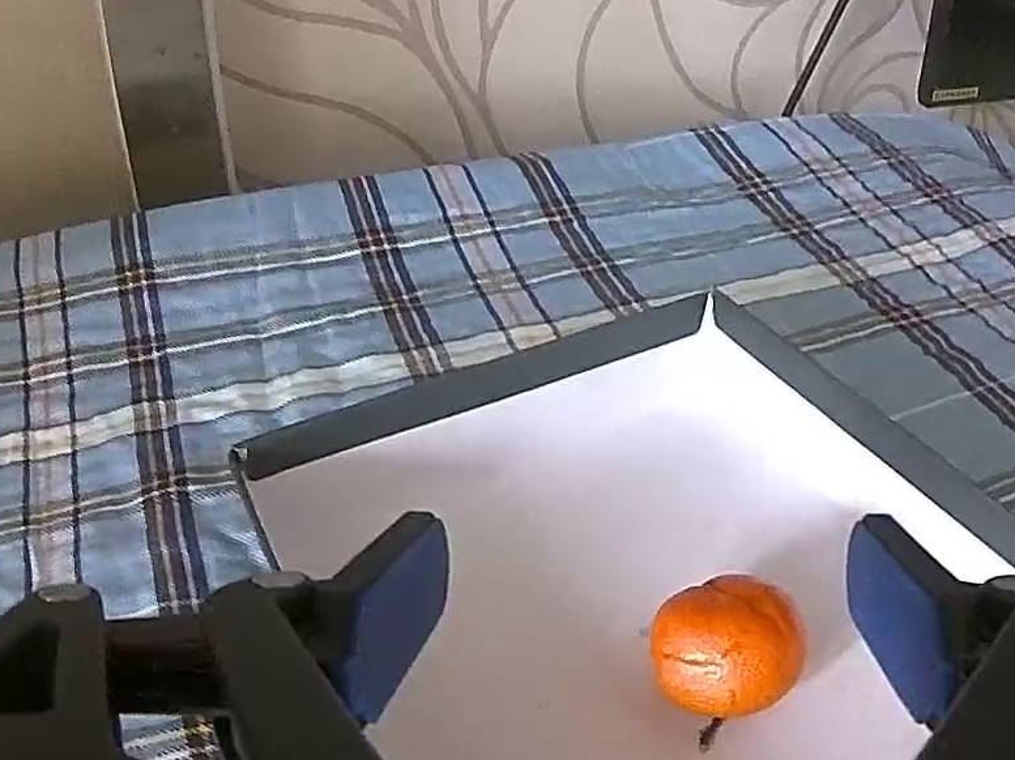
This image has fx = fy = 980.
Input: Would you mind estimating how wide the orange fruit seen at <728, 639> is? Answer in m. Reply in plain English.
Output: About 0.038m, judging by the image.
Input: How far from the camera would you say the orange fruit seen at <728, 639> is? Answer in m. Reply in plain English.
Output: Close to 0.227m.
